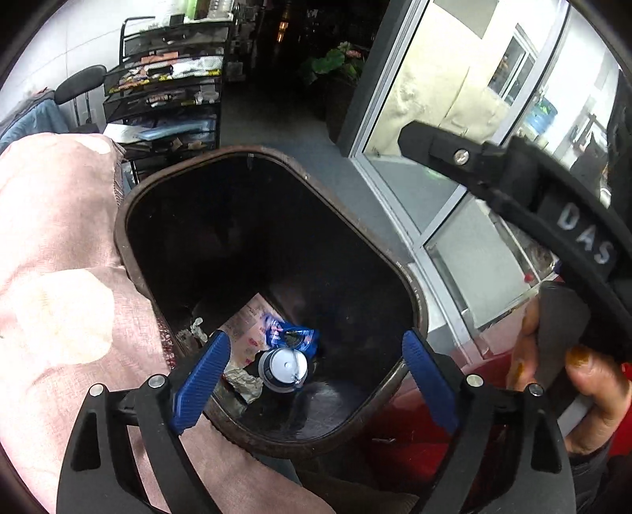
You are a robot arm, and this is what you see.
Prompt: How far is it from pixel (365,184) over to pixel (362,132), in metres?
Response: They're about 0.362 metres apart.

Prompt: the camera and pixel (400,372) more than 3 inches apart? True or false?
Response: true

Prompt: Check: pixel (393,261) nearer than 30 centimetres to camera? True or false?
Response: true

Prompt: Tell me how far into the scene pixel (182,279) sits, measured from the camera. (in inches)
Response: Roughly 13.5 inches from the viewpoint.

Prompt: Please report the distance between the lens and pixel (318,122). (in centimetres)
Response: Estimated at 190.9 centimetres.

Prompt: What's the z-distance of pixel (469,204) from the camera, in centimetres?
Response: Approximately 87.3 centimetres.

